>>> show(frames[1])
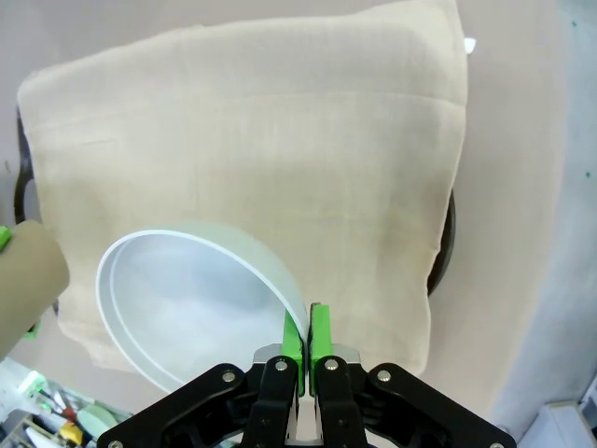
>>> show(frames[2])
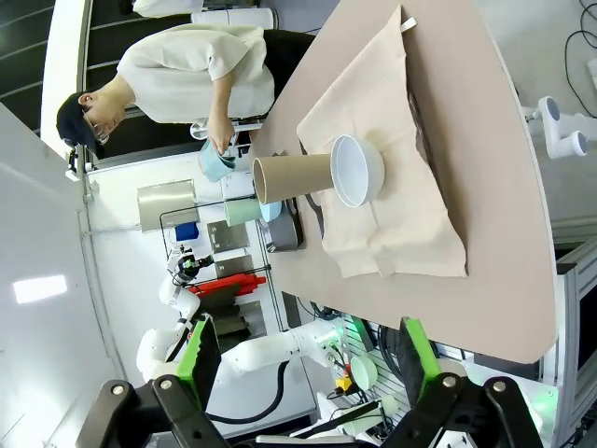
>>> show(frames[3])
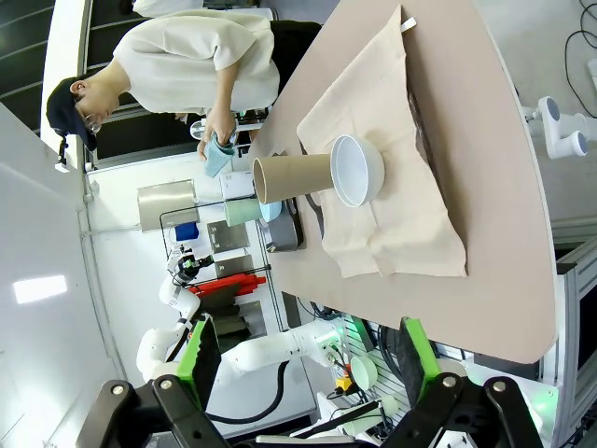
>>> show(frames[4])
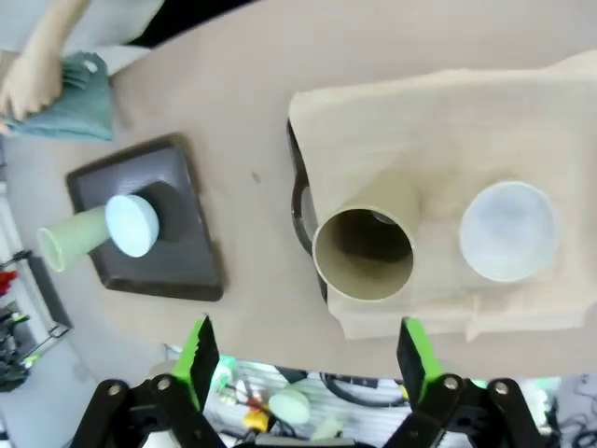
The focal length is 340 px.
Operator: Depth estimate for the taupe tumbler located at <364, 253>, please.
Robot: 35cm
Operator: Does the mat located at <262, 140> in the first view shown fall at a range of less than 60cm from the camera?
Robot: Yes
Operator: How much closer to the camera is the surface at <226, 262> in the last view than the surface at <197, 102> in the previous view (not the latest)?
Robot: 47cm
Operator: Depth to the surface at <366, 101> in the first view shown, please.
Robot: 22cm
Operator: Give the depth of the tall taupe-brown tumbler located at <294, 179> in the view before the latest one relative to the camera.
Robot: 58cm
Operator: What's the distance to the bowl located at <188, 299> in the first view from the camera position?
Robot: 18cm
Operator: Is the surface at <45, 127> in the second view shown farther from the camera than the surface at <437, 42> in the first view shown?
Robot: Yes
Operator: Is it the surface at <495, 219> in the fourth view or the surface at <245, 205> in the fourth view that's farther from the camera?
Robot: The surface at <245, 205> in the fourth view
